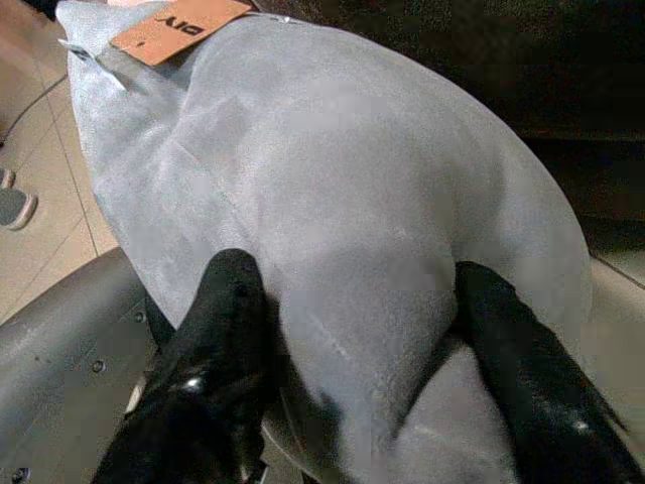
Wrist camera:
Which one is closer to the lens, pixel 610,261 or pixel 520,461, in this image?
Pixel 520,461.
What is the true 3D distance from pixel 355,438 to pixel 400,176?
Around 49 mm.
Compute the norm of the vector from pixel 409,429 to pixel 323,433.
Around 16 mm.
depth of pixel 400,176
Around 84 mm.
